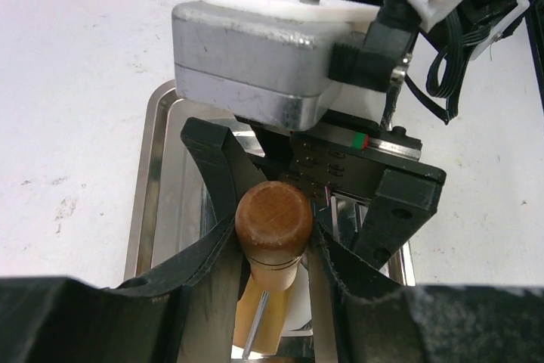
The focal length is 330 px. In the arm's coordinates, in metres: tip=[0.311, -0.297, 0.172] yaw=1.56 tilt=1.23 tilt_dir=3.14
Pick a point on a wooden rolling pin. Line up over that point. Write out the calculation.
Wooden rolling pin: at (273, 217)
Going straight down, the gripper lands at: (275, 222)
Offset right in the picture ≈ 0.001 m
Offset up in the picture ≈ -0.007 m
Picture right, in the arm's axes = (cos(yaw), sin(yaw)) = (cos(1.56), sin(1.56)) = (0.011, 1.000)
Picture up, in the arm's axes = (-sin(yaw), cos(yaw)) = (-1.000, 0.011)
Move = offset right · picture right + offset up · picture up = 0.001 · (0.011, 1.000) + (-0.007) · (-1.000, 0.011) = (0.007, 0.001) m
New position = tip + move = (0.311, -0.297) + (0.007, 0.001) = (0.318, -0.296) m
Length of the move = √(0.007² + 0.001²) = 0.007 m
Lined up to begin with (within 0.02 m)? 0.007 < 0.02, so yes
